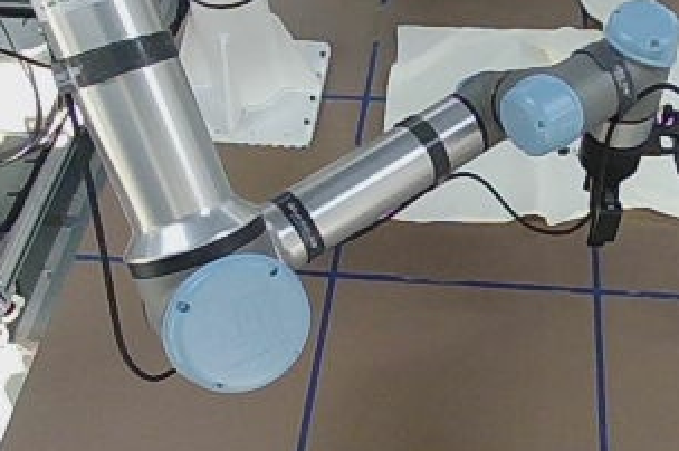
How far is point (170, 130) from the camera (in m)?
0.620
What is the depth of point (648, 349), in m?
1.182
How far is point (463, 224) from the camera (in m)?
1.309
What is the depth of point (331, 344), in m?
1.185
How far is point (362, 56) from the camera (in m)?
1.551
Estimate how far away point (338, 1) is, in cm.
164.0
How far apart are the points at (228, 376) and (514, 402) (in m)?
0.549
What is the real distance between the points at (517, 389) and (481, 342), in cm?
8.9
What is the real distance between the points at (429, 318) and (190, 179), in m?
0.610
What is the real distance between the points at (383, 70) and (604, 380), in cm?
73.7
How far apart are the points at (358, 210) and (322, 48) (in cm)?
80.5
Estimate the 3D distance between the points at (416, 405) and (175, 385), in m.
0.337
